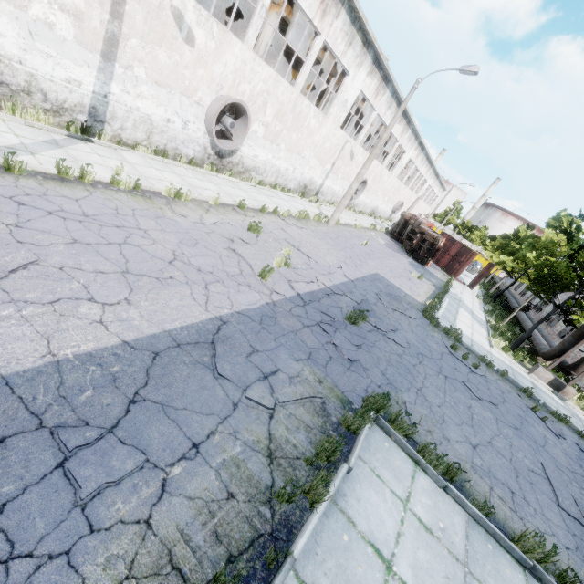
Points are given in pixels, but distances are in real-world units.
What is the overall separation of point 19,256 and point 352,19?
1917 cm

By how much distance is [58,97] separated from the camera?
9086mm

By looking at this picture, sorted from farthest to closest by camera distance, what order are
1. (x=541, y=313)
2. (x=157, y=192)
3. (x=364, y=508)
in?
1. (x=541, y=313)
2. (x=157, y=192)
3. (x=364, y=508)

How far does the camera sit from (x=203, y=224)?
9.05 meters

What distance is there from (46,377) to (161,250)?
3879 millimetres

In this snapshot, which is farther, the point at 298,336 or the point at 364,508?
the point at 298,336

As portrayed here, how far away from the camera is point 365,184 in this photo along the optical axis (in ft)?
95.3

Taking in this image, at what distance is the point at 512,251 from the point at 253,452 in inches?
1174

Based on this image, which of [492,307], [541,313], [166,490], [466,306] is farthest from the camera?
[541,313]

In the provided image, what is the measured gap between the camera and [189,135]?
13.0 meters

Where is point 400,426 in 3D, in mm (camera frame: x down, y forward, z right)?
(2519, 5465, 2024)

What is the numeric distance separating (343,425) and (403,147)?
33.9 meters

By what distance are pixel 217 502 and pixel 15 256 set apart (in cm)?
461

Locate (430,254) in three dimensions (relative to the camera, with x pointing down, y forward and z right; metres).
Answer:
(-3.30, 25.44, 12.04)

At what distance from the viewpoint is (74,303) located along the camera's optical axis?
4.37m

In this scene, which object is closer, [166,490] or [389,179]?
[166,490]

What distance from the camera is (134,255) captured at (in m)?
6.07

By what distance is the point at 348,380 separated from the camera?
20.6ft

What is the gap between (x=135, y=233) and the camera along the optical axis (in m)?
6.75

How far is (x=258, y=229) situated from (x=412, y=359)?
669cm

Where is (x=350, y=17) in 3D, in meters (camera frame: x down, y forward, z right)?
(-14.36, 15.29, 3.08)

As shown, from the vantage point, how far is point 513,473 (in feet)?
21.6

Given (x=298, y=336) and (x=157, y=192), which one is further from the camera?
(x=157, y=192)
